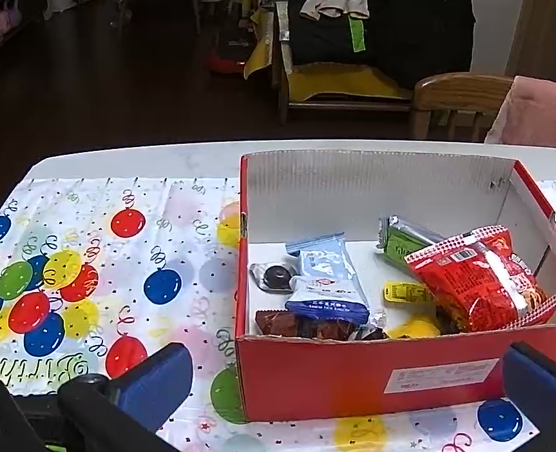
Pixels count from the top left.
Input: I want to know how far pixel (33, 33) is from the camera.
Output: About 351.4 cm.
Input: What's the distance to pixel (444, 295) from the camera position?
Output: About 37.3 cm.
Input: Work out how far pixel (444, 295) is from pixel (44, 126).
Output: About 235.4 cm.
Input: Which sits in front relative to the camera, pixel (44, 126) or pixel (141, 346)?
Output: Pixel (141, 346).
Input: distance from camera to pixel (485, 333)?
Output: About 28.2 cm.
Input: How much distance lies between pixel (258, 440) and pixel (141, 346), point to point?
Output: About 13.5 cm.
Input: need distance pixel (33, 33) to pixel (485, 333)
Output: About 429.4 cm.
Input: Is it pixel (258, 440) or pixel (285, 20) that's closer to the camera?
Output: Pixel (258, 440).
